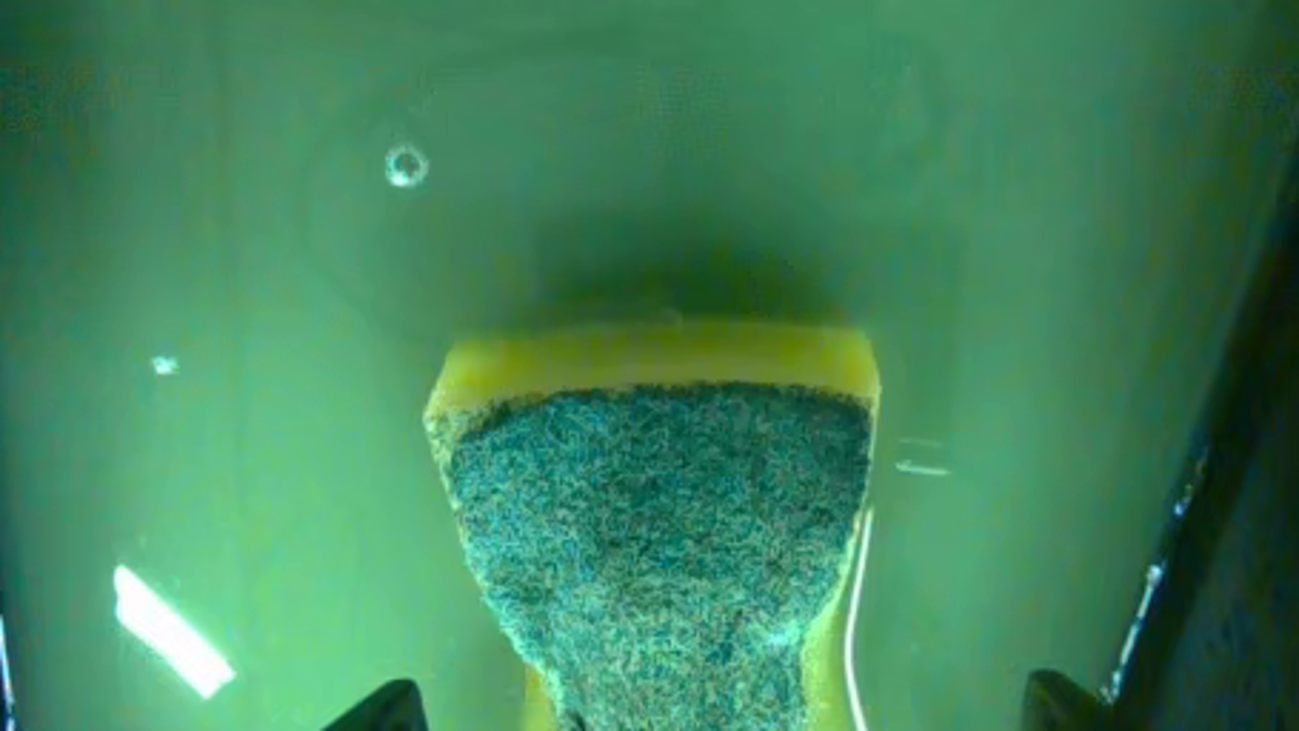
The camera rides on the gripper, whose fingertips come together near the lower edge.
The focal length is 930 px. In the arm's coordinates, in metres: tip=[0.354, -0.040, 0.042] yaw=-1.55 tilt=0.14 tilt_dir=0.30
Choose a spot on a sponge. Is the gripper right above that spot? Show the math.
Sponge: at (655, 449)
Where the gripper would land: (728, 623)
Error right in the image ~ -0.009 m
Error up in the image ~ 0.022 m
Image right, in the arm's axes = (cos(yaw), sin(yaw)) = (cos(-1.55), sin(-1.55)) = (0.021, -1.000)
Image up, in the arm's axes = (-sin(yaw), cos(yaw)) = (1.000, 0.021)
Move = error right * image right + error up * image up = -0.009 * (0.021, -1.000) + 0.022 * (1.000, 0.021) = (0.022, 0.009) m
New position = tip + move = (0.354, -0.040) + (0.022, 0.009) = (0.376, -0.031) m
Distance to move = sqrt(0.022**2 + 0.009**2) = 0.024 m
Lined up (within 0.02 m)? 0.024 >= 0.02, so no
